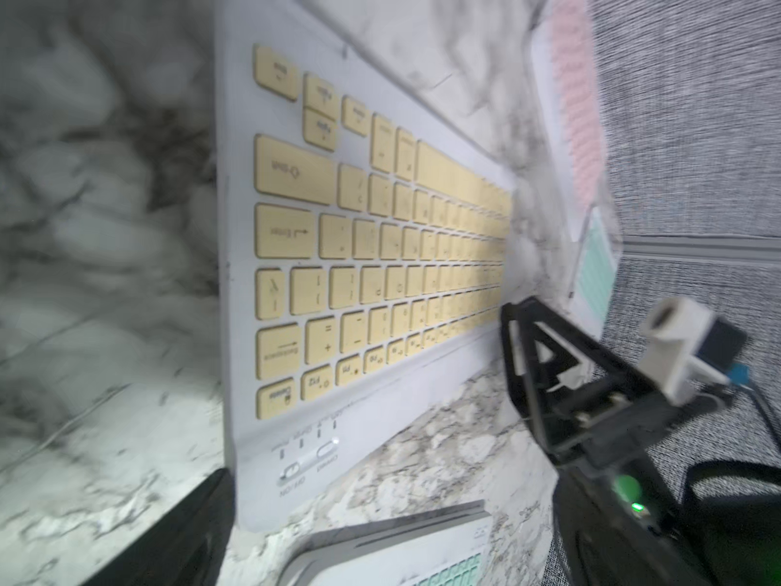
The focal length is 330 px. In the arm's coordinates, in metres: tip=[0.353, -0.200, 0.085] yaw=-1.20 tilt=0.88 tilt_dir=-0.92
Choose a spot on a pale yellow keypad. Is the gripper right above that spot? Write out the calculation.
Pale yellow keypad: at (278, 340)
Spot straight below the gripper: (286, 410)
Offset right in the picture ≈ 0.001 m
Offset up in the picture ≈ 0.027 m
Picture right, in the arm's axes = (cos(yaw), sin(yaw)) = (cos(-1.20), sin(-1.20)) = (0.362, -0.932)
Picture up, in the arm's axes = (-sin(yaw), cos(yaw)) = (0.932, 0.362)
Move = offset right × picture right + offset up × picture up = 0.001 × (0.362, -0.932) + 0.027 × (0.932, 0.362) = (0.026, 0.009) m
Goal = tip + move = (0.353, -0.200) + (0.026, 0.009) = (0.379, -0.191) m
Distance to move = √(0.026² + 0.009²) = 0.028 m
Lined up (within 0.02 m)? 0.028 ≥ 0.02, so no
